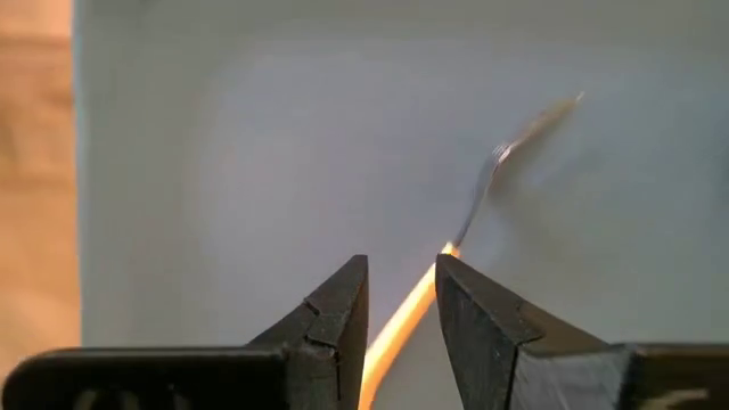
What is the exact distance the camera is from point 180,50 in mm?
218

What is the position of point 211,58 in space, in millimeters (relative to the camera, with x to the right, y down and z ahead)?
(-94, -86, 216)

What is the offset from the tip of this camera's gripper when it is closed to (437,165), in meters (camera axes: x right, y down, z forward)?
(0.026, -0.040, 0.093)

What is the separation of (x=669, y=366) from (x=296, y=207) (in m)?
0.198

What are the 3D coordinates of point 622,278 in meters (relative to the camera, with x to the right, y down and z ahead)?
(0.132, 0.038, 0.193)

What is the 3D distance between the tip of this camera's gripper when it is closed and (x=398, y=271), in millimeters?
106

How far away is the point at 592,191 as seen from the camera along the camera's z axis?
190mm

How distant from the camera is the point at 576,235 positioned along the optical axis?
0.637 ft

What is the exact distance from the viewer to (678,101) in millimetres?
179

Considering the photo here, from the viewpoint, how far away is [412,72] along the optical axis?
0.649 ft

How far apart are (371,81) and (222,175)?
0.106 metres

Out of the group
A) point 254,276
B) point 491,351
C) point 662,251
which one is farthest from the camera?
point 254,276

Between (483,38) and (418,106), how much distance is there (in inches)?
1.86

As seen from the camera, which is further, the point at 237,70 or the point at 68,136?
the point at 68,136

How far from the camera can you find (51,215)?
250mm

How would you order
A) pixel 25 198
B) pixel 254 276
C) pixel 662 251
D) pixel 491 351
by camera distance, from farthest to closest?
pixel 25 198 > pixel 254 276 > pixel 662 251 > pixel 491 351

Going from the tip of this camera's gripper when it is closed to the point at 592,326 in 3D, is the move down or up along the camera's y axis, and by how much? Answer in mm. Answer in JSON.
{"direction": "down", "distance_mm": 47}

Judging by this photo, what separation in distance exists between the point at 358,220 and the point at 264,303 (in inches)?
3.18

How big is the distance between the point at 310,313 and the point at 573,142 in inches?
6.89

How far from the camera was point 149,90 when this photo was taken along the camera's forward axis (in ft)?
0.738

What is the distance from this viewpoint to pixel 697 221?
184 mm

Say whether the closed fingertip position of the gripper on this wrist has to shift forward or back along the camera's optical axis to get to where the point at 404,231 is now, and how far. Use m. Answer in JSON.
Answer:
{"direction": "forward", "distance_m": 0.100}

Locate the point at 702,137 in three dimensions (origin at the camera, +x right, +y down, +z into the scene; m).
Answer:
(0.162, -0.033, 0.179)

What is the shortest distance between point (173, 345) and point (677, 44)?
1.101 ft

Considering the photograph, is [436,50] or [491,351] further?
[436,50]

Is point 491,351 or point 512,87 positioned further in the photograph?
point 512,87

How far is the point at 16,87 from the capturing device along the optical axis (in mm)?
242
